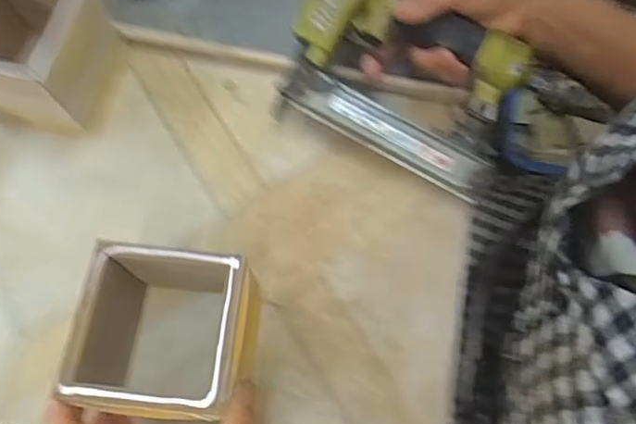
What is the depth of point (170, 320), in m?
0.30
